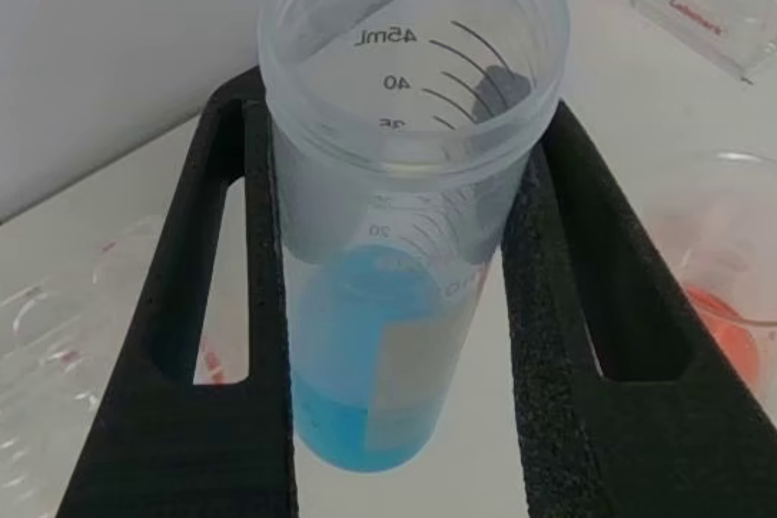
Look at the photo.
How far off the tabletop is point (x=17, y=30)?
0.121 m.

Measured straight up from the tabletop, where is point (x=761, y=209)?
0.080 m.

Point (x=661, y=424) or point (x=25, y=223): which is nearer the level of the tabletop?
Point (x=25, y=223).

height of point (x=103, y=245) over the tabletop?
0.000 m.

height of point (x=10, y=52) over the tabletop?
0.111 m.

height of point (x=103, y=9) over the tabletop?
0.109 m.

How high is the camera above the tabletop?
0.415 m.

